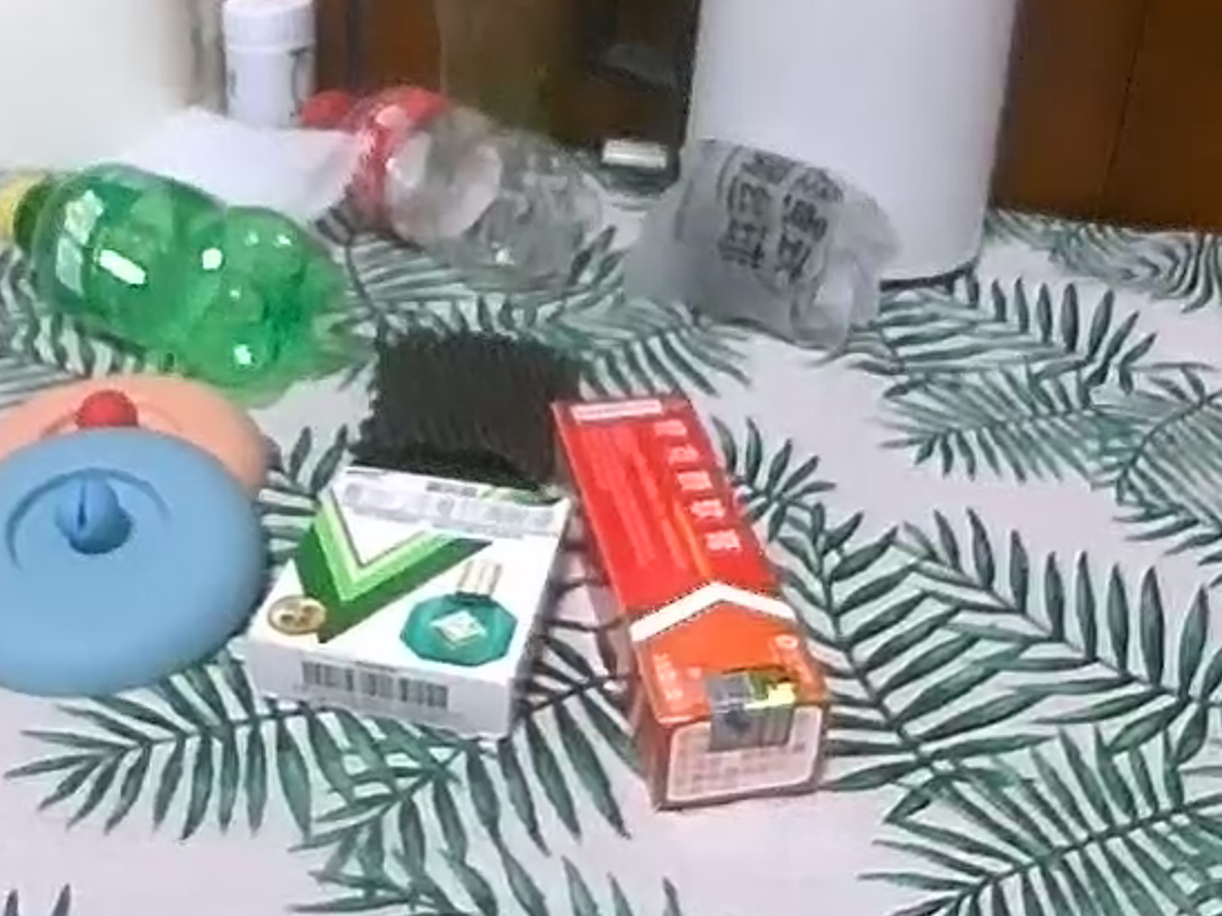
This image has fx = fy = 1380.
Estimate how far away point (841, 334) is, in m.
0.47
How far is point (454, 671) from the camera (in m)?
0.32
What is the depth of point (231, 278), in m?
0.42
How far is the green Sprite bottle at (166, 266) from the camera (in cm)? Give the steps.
Physical size ≈ 5.7 cm
Edges: (138, 350), (193, 187)
Size in the image = √((193 - 138)² + (350 - 187)²) = 172 px
Depth = focal length · physical size / size in the image = 1380 · 5.7 / 172 = 45.7 cm
